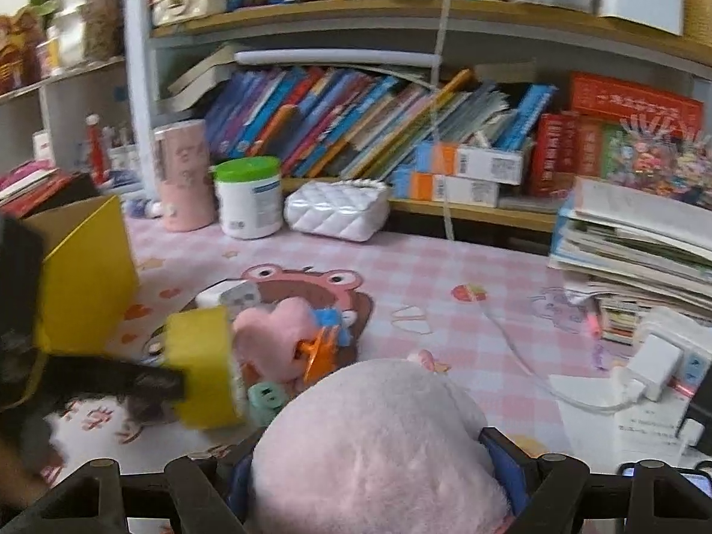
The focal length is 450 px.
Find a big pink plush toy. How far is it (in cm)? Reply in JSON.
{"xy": [379, 459], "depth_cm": 9.3}
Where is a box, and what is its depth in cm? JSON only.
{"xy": [88, 273], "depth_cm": 34.8}
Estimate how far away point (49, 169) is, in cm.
80.3
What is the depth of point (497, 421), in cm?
32.1
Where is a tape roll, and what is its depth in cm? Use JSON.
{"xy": [205, 369], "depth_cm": 26.3}
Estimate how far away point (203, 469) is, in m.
0.092
